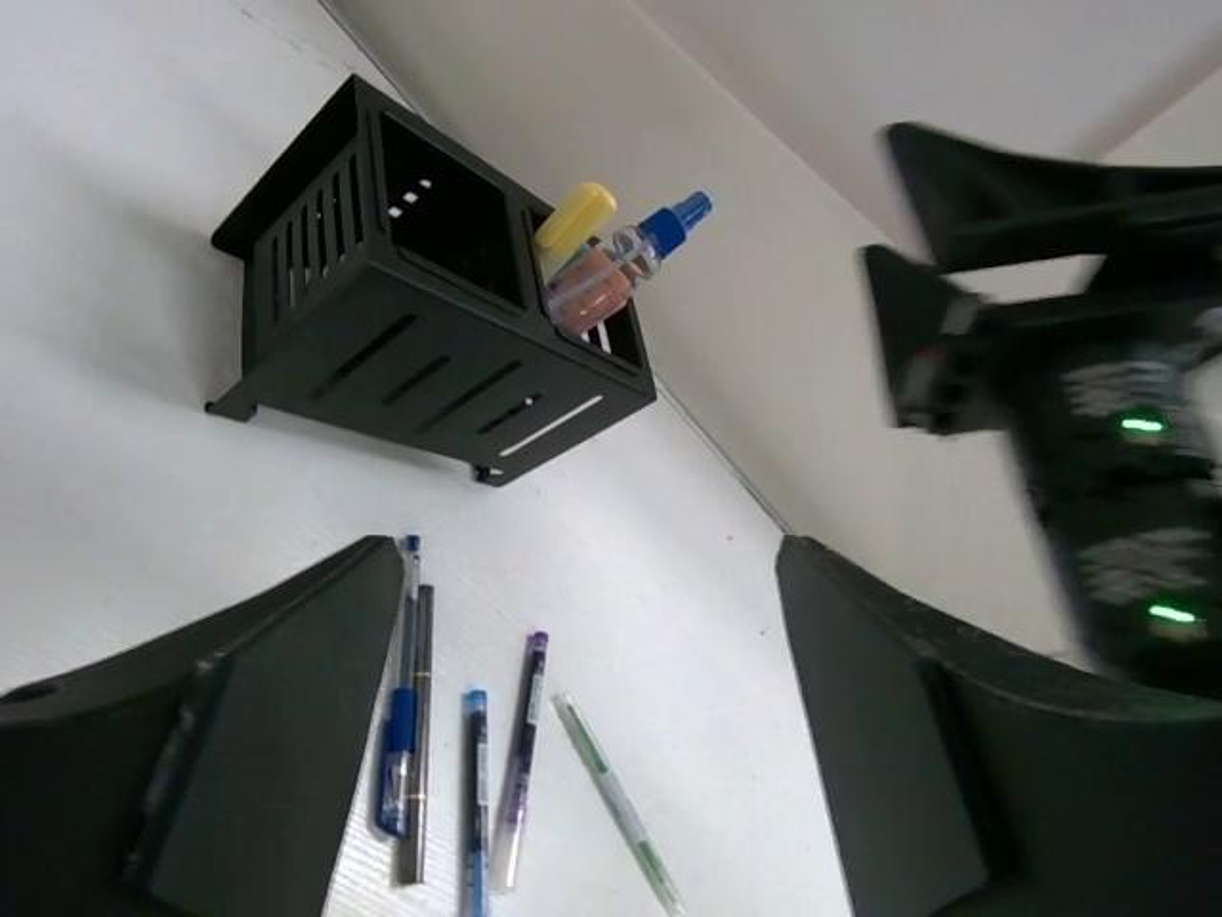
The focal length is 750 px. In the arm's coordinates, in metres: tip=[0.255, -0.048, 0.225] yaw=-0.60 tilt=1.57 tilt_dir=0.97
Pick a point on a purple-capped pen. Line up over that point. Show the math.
Purple-capped pen: at (506, 849)
Spot straight below the gripper: (126, 773)
Offset right in the picture ≈ 0.180 m
Offset up in the picture ≈ 0.004 m
Picture right, in the arm's axes = (cos(yaw), sin(yaw)) = (cos(-0.60), sin(-0.60)) = (0.825, -0.565)
Picture up, in the arm's axes = (-sin(yaw), cos(yaw)) = (0.565, 0.825)
Move = offset right * picture right + offset up * picture up = 0.180 * (0.825, -0.565) + 0.004 * (0.565, 0.825) = (0.151, -0.098) m
Goal = tip + move = (0.255, -0.048) + (0.151, -0.098) = (0.406, -0.146) m
Length of the move = sqrt(0.151^2 + (-0.098)^2) = 0.180 m
Lined up before moving (within 0.02 m)? 0.180 >= 0.02, so no
